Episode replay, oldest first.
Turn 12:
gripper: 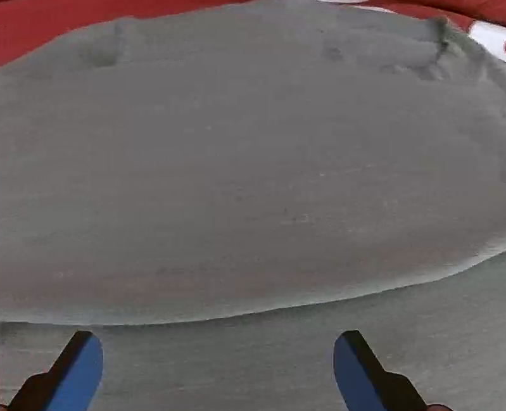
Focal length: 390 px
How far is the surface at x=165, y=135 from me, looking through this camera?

The surface at x=165, y=135 appears at a camera distance of 199mm.

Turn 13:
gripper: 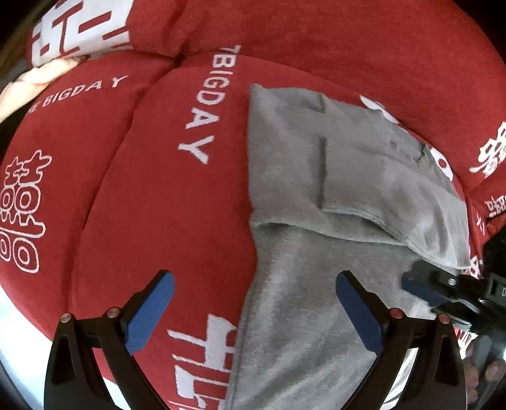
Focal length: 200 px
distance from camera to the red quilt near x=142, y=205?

The camera is separated from the red quilt near x=142, y=205 by 164mm.

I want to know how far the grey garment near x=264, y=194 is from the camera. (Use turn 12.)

The depth of the grey garment near x=264, y=194 is 201mm.

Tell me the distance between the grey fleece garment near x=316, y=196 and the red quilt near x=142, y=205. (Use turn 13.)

Straight-line distance, the grey fleece garment near x=316, y=196 to the red quilt near x=142, y=205: 164mm.

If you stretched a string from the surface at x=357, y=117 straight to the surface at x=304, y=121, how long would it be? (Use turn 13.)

The distance of the surface at x=357, y=117 from the surface at x=304, y=121 is about 93mm.

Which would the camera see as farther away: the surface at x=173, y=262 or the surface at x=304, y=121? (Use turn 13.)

Given the surface at x=173, y=262 and the surface at x=304, y=121, the farther one from the lens is the surface at x=304, y=121.

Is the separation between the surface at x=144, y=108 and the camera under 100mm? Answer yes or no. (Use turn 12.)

no

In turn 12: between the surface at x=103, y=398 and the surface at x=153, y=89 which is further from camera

Between the surface at x=153, y=89 and the surface at x=103, y=398, the one that lies farther from the camera is the surface at x=153, y=89.

